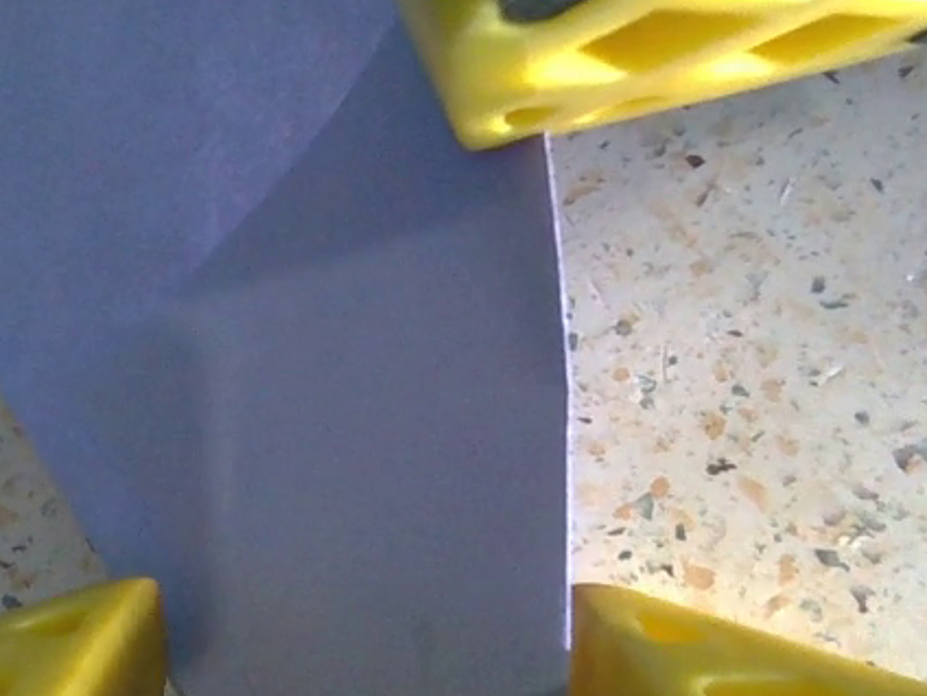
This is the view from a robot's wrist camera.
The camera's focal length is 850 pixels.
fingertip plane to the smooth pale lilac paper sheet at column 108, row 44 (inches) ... 2.4
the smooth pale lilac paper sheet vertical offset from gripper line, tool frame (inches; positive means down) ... -2.0
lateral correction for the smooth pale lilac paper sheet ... left
